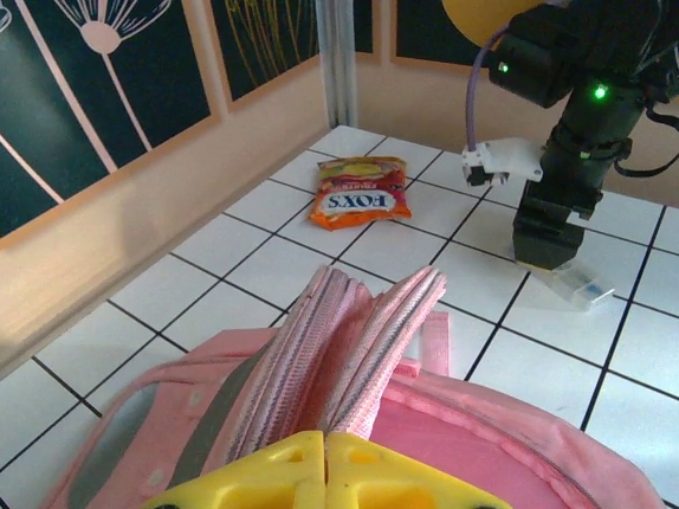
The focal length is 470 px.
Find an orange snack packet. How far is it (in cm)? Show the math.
Location: (361, 189)
Edge pixels: (317, 196), (404, 186)
Span in the image = sqrt((404 - 317)^2 + (196 - 186)^2) = 88 px
Physical span: about 11.7 cm
Distance from the camera = focal length * physical span / span in the image = 470 * 11.7 / 88 = 62.5 cm
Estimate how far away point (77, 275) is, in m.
0.56
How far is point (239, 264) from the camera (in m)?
0.58
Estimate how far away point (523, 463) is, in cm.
29.2
